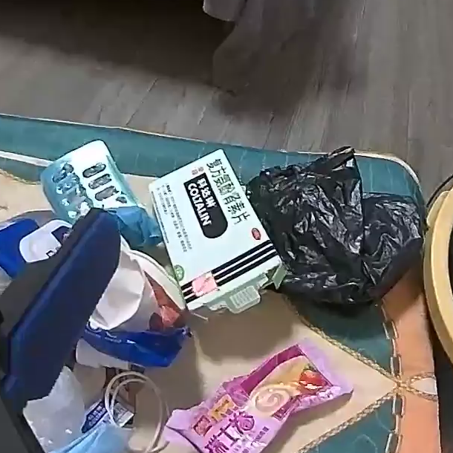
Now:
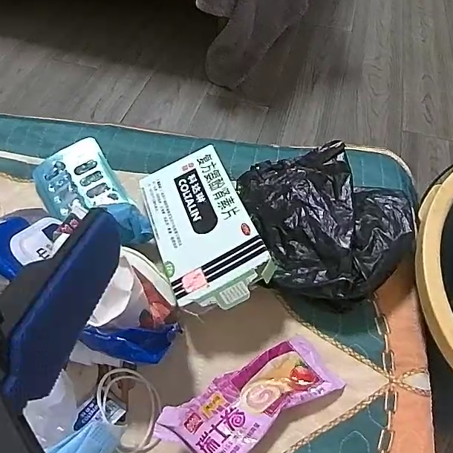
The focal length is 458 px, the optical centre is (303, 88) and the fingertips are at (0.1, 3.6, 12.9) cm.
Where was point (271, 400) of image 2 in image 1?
[281, 404]
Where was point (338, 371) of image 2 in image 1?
[346, 375]
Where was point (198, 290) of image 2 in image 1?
[208, 294]
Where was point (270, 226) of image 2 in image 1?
[280, 231]
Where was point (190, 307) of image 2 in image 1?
[200, 311]
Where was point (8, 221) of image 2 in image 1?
[17, 223]
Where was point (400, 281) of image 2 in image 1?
[409, 286]
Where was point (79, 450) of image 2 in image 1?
out of view
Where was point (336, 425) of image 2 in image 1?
[345, 429]
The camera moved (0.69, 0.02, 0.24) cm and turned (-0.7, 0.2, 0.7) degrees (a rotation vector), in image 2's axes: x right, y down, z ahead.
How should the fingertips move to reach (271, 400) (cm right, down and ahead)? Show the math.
Same point in image 1: (281, 404)
Lens distortion: too large to triangulate
Depth by eye ≈ 23.2 cm
Right of the camera ≈ -1.9 cm
Down from the camera ≈ 19.1 cm
Offset = (right, down, depth) - fingertips = (-1.9, 19.1, 23.2) - (0.1, 3.6, 12.9) = (-2.0, 15.5, 10.3) cm
Would closing now pinch that exact spot? no
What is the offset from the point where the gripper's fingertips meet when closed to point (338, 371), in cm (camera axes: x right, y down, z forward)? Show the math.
Same point in image 1: (346, 375)
Lens distortion: too large to triangulate
Depth by eye ≈ 26.1 cm
Right of the camera ≈ 2.3 cm
Down from the camera ≈ 18.8 cm
Offset = (right, down, depth) - fingertips = (2.3, 18.8, 26.1) - (0.1, 3.6, 12.9) = (2.2, 15.2, 13.2) cm
Would closing now pinch that exact spot? no
